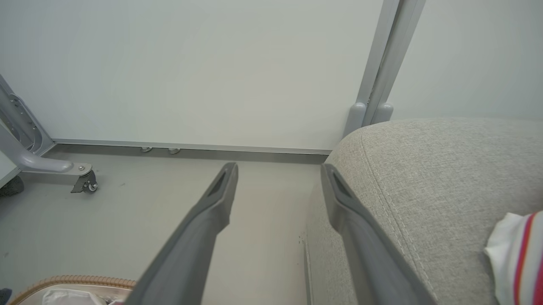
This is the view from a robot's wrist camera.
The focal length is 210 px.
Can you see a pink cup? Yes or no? No
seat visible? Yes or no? Yes
